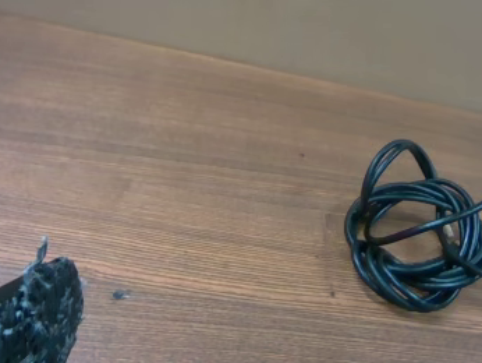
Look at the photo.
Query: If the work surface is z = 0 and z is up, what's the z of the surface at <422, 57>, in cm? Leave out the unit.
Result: 5.9
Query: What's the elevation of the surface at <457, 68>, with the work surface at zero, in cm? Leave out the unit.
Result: 5.6
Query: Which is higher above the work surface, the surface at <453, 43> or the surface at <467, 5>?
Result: surface at <467, 5>
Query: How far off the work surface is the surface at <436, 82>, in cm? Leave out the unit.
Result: 2.9
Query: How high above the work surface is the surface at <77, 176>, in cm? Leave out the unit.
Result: 0.0
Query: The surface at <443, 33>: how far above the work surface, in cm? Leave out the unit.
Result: 9.9
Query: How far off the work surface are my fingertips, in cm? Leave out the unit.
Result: 17.1
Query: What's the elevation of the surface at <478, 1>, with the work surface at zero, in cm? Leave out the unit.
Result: 15.0
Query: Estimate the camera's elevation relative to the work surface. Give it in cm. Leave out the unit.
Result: 24.6
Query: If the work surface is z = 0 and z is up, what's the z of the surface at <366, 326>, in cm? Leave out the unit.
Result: 0.0
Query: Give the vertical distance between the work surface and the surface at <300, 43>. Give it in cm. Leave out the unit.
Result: 4.1
